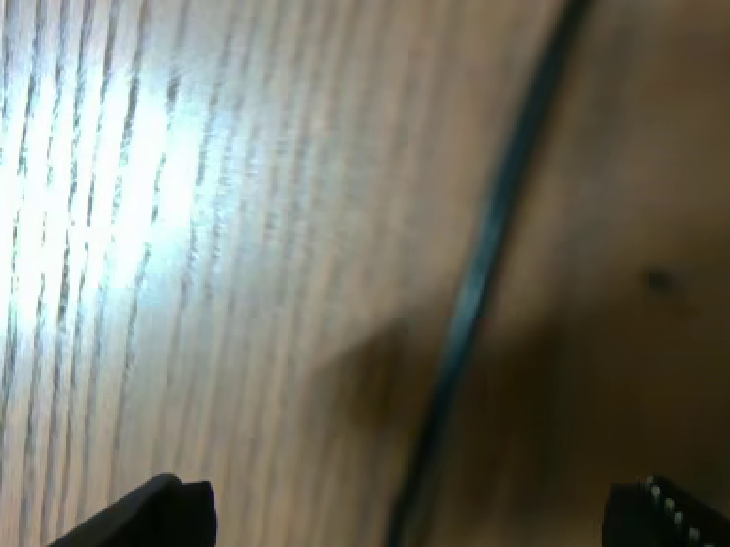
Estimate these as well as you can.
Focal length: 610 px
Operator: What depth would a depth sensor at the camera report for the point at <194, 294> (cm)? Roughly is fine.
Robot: 13
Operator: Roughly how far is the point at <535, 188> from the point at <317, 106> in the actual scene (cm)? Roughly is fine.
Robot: 5
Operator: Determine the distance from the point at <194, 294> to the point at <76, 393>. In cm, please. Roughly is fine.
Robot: 3
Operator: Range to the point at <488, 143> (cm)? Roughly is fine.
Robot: 12
